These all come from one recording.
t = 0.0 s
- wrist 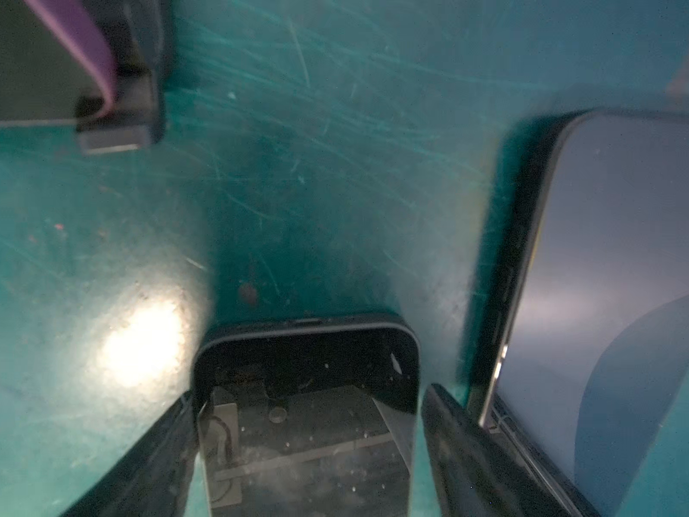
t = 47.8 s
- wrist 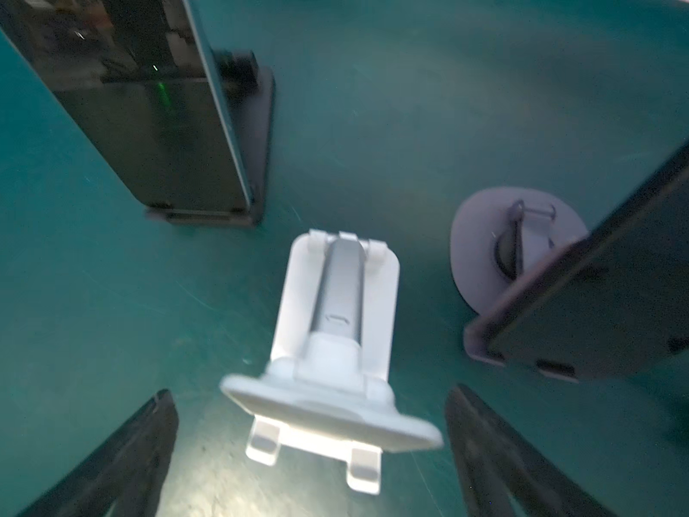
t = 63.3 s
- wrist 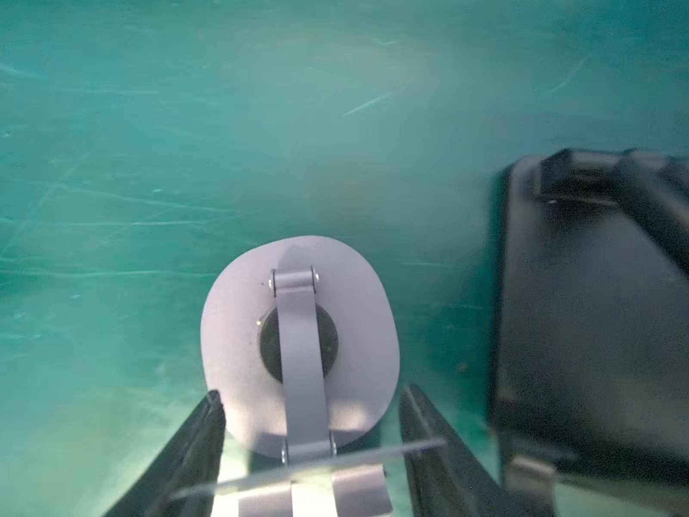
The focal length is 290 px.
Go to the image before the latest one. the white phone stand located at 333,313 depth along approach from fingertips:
2.9 cm.
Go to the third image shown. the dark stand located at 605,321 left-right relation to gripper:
Right.
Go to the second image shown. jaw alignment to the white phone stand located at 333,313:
Right: 1.2 cm / up: 1.1 cm.
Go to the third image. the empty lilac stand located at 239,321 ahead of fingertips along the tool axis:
3.7 cm.
